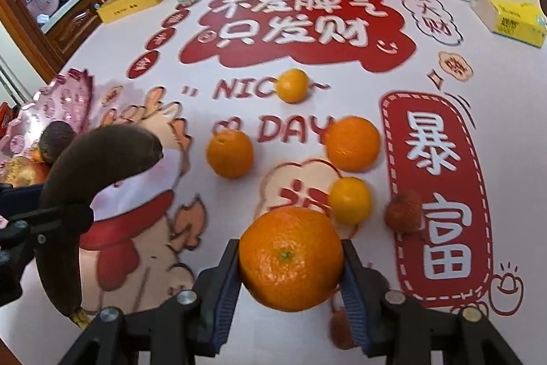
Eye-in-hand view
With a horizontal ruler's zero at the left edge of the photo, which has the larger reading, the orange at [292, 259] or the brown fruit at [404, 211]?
The brown fruit.
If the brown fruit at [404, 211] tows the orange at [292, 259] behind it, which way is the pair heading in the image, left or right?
Right.
